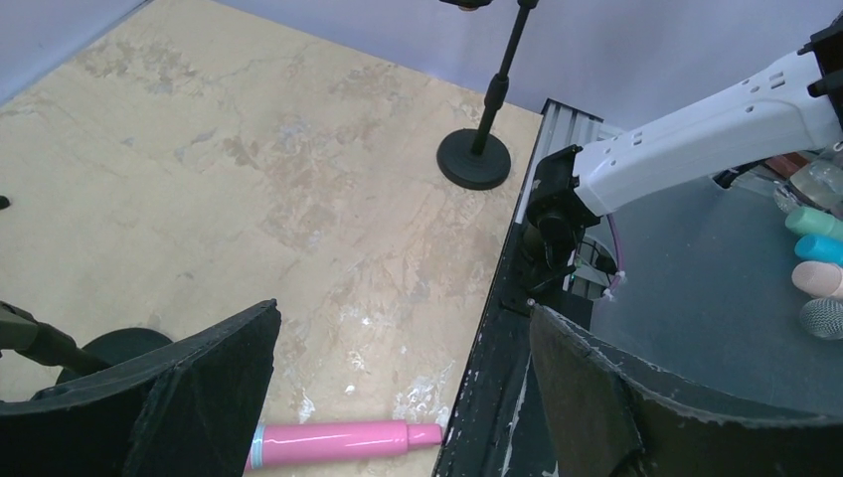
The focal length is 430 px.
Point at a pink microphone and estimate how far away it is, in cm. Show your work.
Location: (817, 277)
Opposite edges: (816, 297), (818, 261)
Apparent span = sqrt((818 - 816)**2 + (297 - 261)**2) = 36 px
True span ~ 4.7 cm
Distance = focal length * true span / apparent span = 430 * 4.7 / 36 = 56.1 cm
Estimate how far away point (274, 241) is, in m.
0.524
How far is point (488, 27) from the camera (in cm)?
66.5
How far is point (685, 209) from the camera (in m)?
0.632
